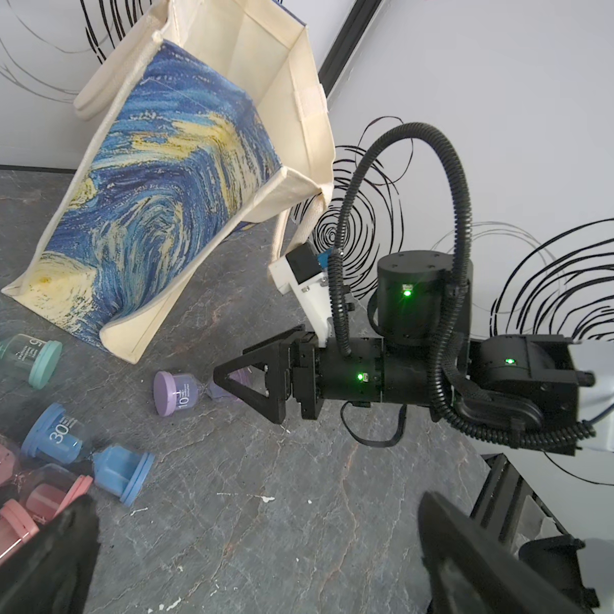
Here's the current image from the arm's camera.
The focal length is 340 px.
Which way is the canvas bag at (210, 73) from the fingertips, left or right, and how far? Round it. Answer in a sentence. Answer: It comes to 3 centimeters to the left.
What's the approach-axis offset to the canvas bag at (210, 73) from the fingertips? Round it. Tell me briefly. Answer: 20 centimeters.
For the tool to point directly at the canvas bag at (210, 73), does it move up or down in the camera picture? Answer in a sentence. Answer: That's a move up.
